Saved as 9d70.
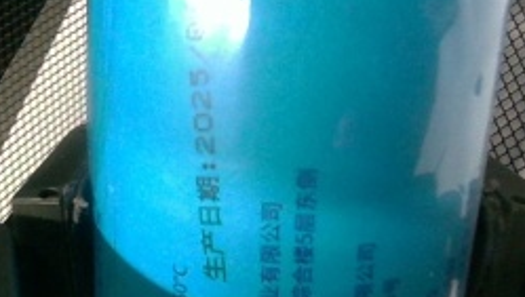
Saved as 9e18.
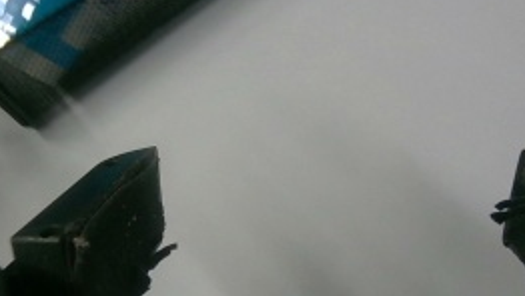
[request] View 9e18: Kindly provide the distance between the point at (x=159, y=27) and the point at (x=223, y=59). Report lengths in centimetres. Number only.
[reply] 6.2
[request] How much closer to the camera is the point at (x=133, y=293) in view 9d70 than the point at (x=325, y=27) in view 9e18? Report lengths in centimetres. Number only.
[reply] 22.3
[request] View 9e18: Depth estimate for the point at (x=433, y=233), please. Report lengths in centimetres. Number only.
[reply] 19.5
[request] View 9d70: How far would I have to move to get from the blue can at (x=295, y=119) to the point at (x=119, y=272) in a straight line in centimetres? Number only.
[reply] 3.4
